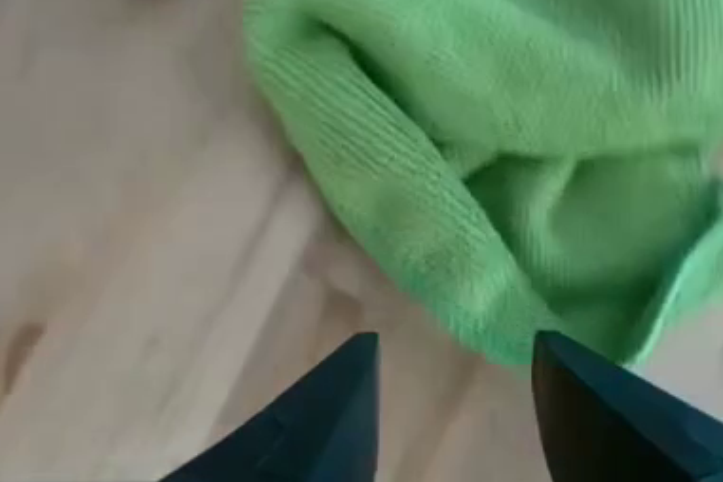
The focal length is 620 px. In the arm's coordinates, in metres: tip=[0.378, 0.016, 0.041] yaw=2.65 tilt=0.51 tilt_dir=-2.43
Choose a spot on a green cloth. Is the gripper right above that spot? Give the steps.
Green cloth: at (515, 57)
Going straight down, the gripper lands at: (401, 346)
Error right in the image ≈ 0.021 m
Error up in the image ≈ 0.068 m
Image right, in the arm's axes = (cos(yaw), sin(yaw)) = (cos(2.65), sin(2.65)) = (-0.882, 0.472)
Image up, in the arm's axes = (-sin(yaw), cos(yaw)) = (-0.472, -0.882)
Move = error right * image right + error up * image up = 0.021 * (-0.882, 0.472) + 0.068 * (-0.472, -0.882) = (-0.051, -0.050) m
New position = tip + move = (0.378, 0.016) + (-0.051, -0.050) = (0.327, -0.034) m
Distance to move = sqrt((-0.051)^2 + (-0.050)^2) = 0.071 m
Lined up (within 0.02 m)? 0.071 >= 0.02, so no
